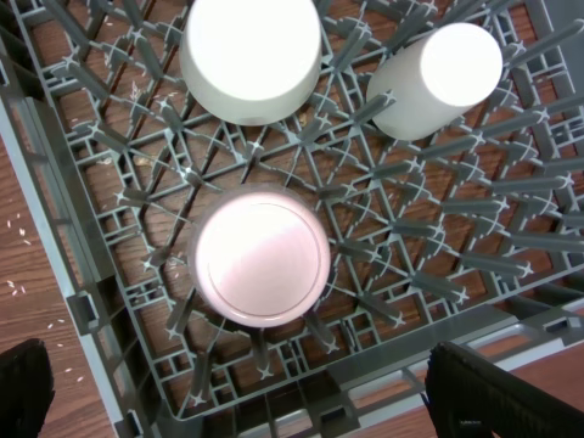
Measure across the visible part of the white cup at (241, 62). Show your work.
Real size ≈ 10.3 cm
Endpoints: (180, 62), (319, 62)
Size in pixels = 319 − 180 = 139 px
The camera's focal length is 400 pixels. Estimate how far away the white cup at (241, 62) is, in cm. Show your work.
Distance from the camera = focal length × real size ÷ size in pixels = 400 × 10.3 ÷ 139 = 29.6 cm
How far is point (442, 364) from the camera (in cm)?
8.8
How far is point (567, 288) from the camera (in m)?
0.34
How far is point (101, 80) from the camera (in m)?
0.34
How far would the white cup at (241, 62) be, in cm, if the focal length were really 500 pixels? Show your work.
Distance from the camera = focal length × real size ÷ size in pixels = 500 × 10.3 ÷ 139 = 37.1 cm
